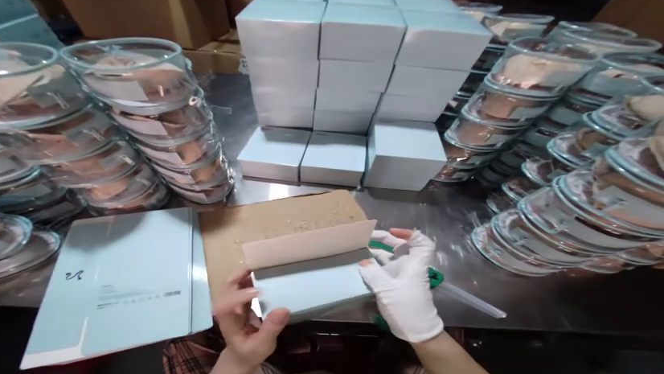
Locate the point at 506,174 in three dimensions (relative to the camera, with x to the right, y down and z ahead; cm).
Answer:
(38.2, -2.9, 61.7)

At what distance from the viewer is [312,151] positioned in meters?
0.617

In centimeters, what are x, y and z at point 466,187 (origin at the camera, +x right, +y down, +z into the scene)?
(33.0, 0.5, 67.5)

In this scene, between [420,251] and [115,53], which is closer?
[420,251]

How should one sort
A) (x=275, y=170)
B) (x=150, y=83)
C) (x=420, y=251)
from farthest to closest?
(x=275, y=170)
(x=150, y=83)
(x=420, y=251)

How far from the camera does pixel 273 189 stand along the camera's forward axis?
117.47 inches

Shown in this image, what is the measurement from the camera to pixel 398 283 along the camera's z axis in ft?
0.784

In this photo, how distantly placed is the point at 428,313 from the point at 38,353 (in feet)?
1.608

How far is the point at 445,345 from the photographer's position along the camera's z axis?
8.86 inches

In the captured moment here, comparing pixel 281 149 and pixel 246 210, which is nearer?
pixel 246 210

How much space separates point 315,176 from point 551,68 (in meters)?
0.436

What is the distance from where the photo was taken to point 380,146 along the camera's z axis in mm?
534

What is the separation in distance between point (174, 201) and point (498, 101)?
2.262 ft

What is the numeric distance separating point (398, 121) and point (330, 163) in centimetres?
19.0

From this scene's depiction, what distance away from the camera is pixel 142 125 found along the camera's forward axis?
37.3 centimetres

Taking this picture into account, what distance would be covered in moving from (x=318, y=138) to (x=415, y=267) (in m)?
0.505

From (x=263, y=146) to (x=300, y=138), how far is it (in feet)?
0.323

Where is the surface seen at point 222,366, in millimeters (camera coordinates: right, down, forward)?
(-121, 263, 232)

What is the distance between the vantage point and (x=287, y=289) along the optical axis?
235 millimetres

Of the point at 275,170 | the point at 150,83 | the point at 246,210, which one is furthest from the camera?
the point at 275,170

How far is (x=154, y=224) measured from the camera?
1.444 feet

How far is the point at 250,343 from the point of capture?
0.212m

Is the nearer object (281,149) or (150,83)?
(150,83)
